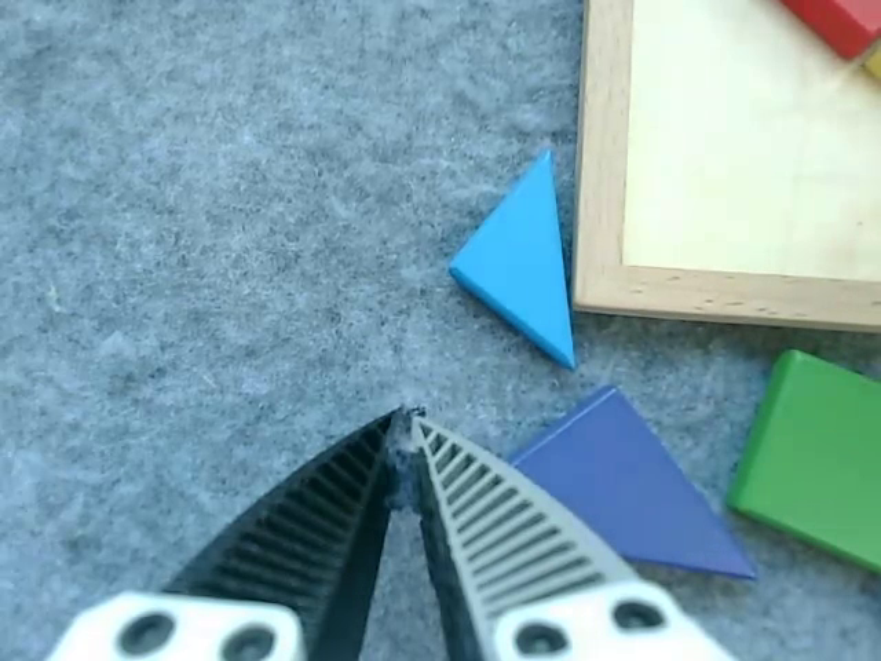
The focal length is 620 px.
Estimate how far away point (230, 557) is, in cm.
8.5
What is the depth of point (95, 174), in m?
0.146
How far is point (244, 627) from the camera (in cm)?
7.2
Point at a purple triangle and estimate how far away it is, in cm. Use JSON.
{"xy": [620, 482], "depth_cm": 11.9}
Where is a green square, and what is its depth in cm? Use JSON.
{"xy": [812, 456], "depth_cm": 11.9}
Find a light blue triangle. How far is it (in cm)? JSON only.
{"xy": [522, 263], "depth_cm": 12.7}
